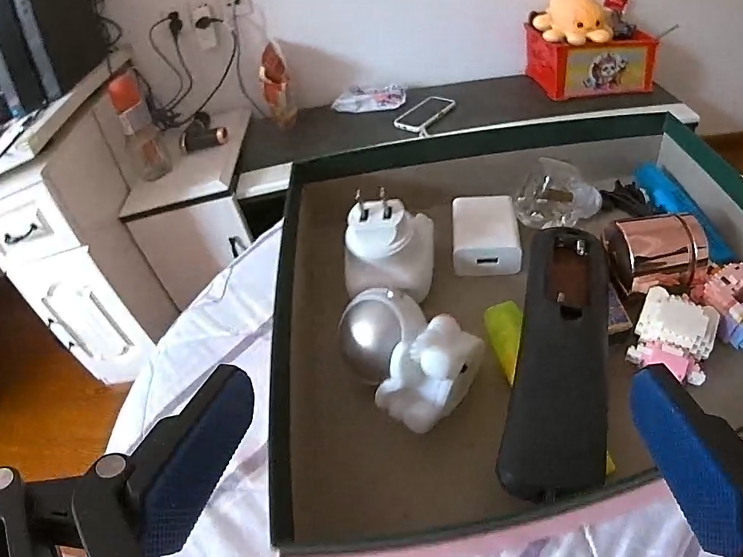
A graduated filter darkens the photo progressively toward its bottom edge. Which of the white astronaut toy or the white plug adapter gets darkened more?
the white astronaut toy
Using screen coordinates where y increases downward, is the dy needed to move a cursor from the white charger to the white astronaut toy negative or positive?
positive
